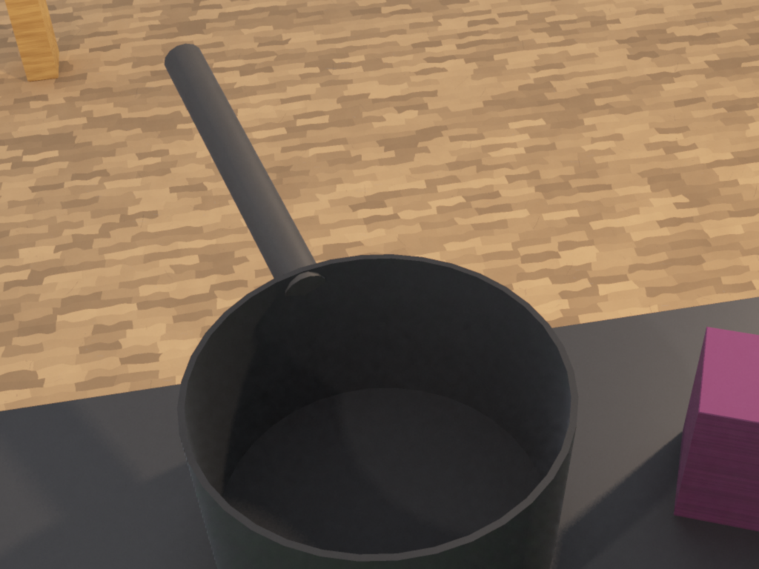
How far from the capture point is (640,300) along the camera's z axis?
1.81 meters

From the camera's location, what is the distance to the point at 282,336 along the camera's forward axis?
57.9 cm

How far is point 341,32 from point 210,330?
1.92 meters

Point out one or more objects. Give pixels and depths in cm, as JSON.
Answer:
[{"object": "pot", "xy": [367, 398], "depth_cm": 62.1}]

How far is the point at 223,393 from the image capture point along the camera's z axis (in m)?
0.56

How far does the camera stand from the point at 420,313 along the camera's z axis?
1.922ft

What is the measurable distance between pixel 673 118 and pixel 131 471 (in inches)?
67.82

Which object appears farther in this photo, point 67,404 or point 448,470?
point 67,404

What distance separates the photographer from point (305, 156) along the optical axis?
209.5 centimetres

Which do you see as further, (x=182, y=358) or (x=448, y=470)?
(x=182, y=358)

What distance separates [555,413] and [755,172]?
160.9 centimetres

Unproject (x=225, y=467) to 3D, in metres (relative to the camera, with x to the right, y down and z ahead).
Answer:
(-0.075, 0.090, 0.579)

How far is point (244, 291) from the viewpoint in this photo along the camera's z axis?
1.85m

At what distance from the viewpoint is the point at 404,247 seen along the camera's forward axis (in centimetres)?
191.7

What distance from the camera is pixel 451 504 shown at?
1.876 feet

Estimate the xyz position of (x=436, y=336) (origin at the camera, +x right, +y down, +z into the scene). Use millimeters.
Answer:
(28, 26, 593)

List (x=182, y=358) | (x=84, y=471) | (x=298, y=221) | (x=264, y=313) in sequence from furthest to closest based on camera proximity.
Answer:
1. (x=298, y=221)
2. (x=182, y=358)
3. (x=84, y=471)
4. (x=264, y=313)

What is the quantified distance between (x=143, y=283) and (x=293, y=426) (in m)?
1.31
